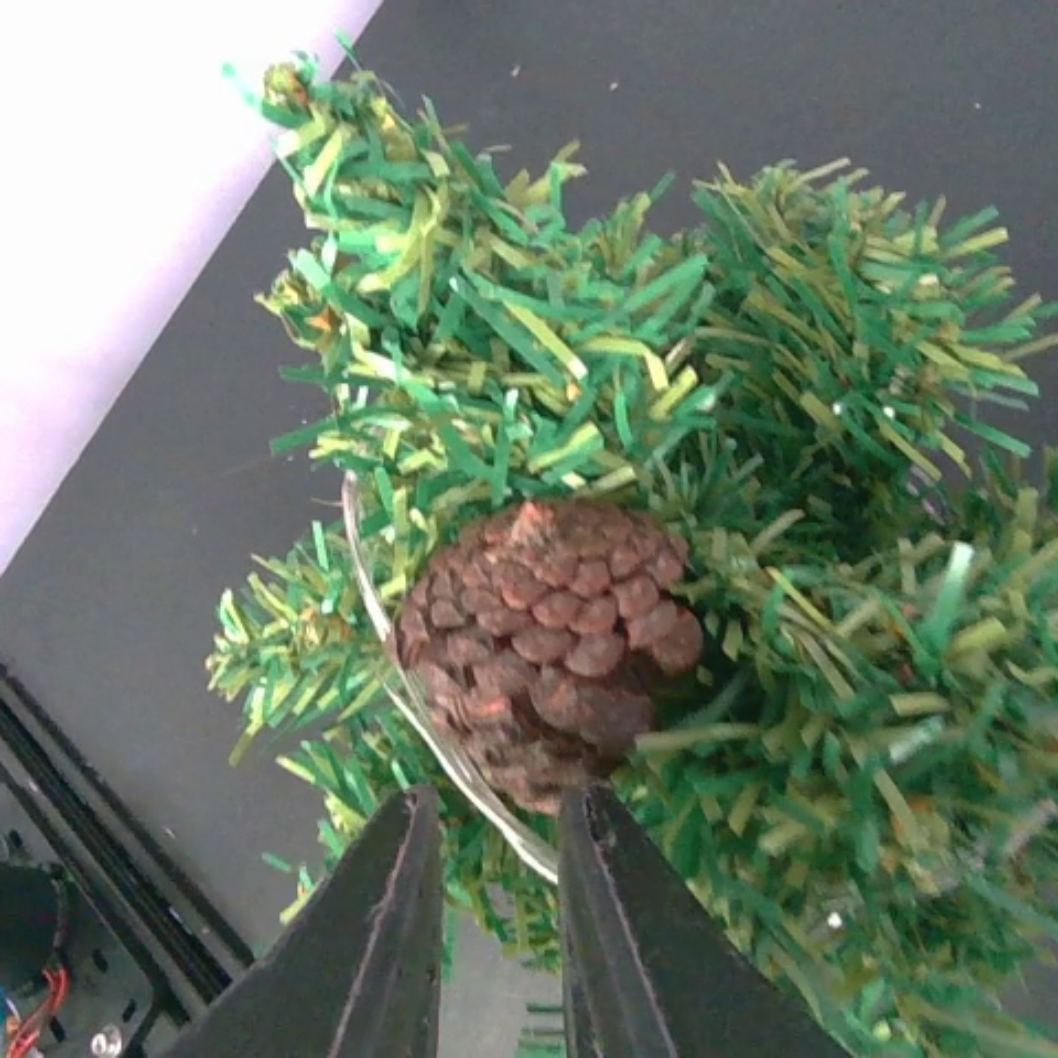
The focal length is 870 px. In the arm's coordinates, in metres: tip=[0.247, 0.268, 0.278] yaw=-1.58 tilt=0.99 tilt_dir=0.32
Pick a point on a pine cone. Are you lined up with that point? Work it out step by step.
Pine cone: at (538, 629)
Spot straight below the gripper: (826, 918)
Gap right in the image ~ 0.004 m
Gap up in the image ~ 0.025 m
Image right, in the arm's axes = (cos(yaw), sin(yaw)) = (cos(-1.58), sin(-1.58)) = (-0.009, -1.000)
Image up, in the arm's axes = (-sin(yaw), cos(yaw)) = (1.000, -0.009)
Move = gap right * image right + gap up * image up = 0.004 * (-0.009, -1.000) + 0.025 * (1.000, -0.009) = (0.025, -0.004) m
Goal = tip + move = (0.247, 0.268) + (0.025, -0.004) = (0.272, 0.264) m
Length of the move = sqrt(0.025**2 + (-0.004)**2) = 0.025 m
Lined up (within 0.02 m)? 0.025 >= 0.02, so no
